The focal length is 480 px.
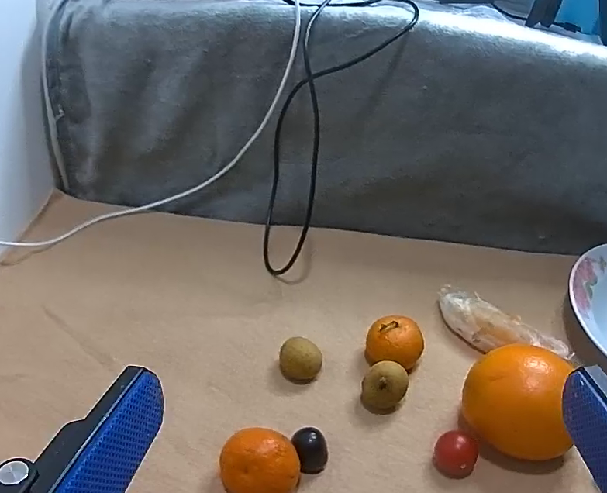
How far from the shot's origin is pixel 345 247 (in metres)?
0.40

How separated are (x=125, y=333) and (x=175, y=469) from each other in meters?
0.11

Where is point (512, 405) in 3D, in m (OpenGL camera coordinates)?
(0.105, -0.083, -0.220)

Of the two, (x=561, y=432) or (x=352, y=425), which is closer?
(x=561, y=432)

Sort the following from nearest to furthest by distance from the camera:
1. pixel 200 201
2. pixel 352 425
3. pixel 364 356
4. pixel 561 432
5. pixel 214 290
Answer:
pixel 561 432 → pixel 352 425 → pixel 364 356 → pixel 214 290 → pixel 200 201

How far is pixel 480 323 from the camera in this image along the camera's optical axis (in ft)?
0.98

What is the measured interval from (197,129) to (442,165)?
203 millimetres

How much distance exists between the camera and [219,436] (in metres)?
0.25

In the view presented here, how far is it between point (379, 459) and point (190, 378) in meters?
0.12

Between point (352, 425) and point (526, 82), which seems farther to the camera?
point (526, 82)

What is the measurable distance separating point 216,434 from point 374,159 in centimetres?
23.9

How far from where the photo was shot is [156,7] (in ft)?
1.09

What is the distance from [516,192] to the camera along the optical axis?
1.211 feet

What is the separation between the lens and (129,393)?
0.321 feet

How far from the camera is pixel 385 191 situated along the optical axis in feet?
1.28

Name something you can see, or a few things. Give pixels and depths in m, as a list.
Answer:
- tan worktop [139,305]: 0.331 m
- big orange [516,401]: 0.219 m
- small red fruit [456,452]: 0.226 m
- dark round fruit [311,449]: 0.232 m
- small orange [260,467]: 0.210 m

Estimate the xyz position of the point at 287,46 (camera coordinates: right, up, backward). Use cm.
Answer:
(-1.4, 14.7, -32.9)

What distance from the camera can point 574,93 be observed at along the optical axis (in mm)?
309
